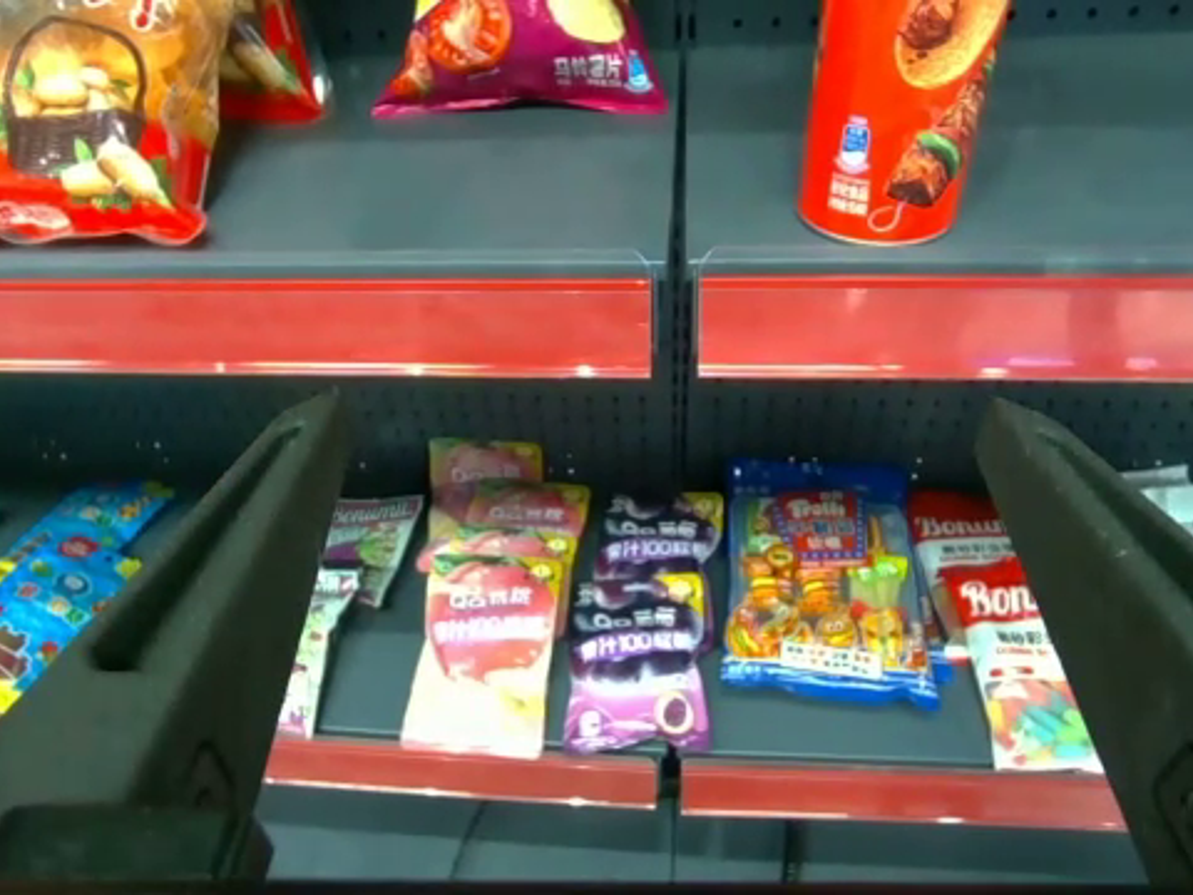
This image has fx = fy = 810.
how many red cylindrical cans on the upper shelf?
There is one red can on the upper shelf.

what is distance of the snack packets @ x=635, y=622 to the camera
67.4 cm

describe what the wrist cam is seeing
Dark store shelves with red front strips, stocked with packaged snacks. The upper shelf has a few bags and a red canister, and the lower one has rows of colorful candy packets. Two dark gripper fingers reach in from the left and right.

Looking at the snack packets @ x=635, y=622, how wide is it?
11.8 cm

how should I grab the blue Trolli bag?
Pinch the bag gently, don't crush the candy.

